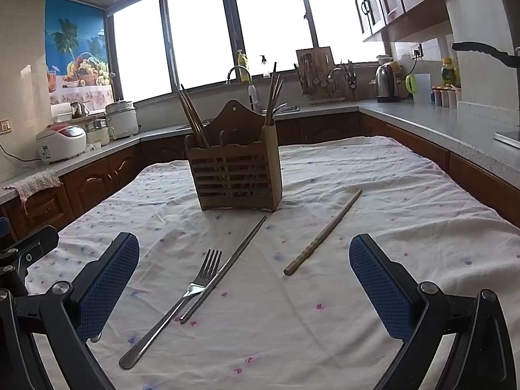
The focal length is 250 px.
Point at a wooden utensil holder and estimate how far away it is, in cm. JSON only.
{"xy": [236, 172], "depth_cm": 41.5}
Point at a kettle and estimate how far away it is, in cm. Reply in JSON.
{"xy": [384, 78], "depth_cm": 127.4}
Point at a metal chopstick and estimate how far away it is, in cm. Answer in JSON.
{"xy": [229, 263], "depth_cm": 28.6}
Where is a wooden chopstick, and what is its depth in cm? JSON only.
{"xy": [290, 269], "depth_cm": 25.3}
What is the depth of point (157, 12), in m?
2.108
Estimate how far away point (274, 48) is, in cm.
201.7
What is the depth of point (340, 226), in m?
0.319
